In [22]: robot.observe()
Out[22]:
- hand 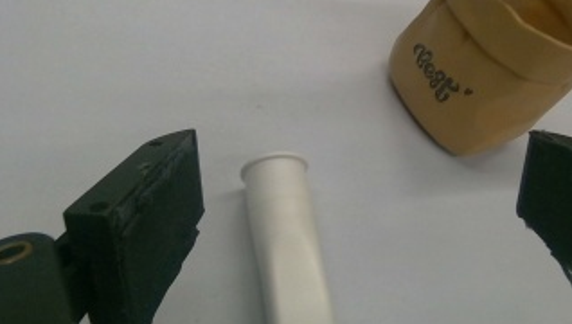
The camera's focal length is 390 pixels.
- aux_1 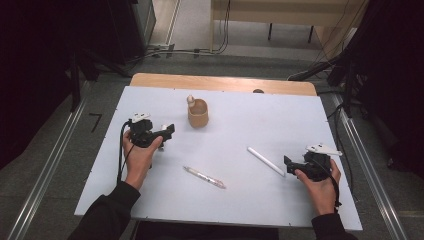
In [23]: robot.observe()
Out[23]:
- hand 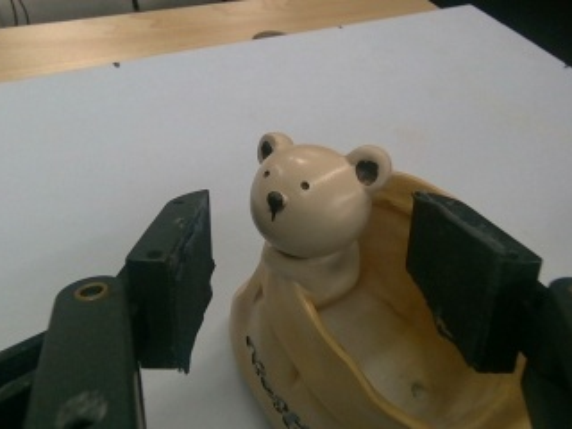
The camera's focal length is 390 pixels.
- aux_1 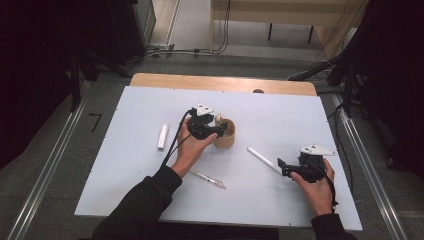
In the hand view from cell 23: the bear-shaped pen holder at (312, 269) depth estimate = 9cm
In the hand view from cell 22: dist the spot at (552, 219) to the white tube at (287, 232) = 8cm
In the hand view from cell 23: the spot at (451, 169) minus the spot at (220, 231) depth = 7cm
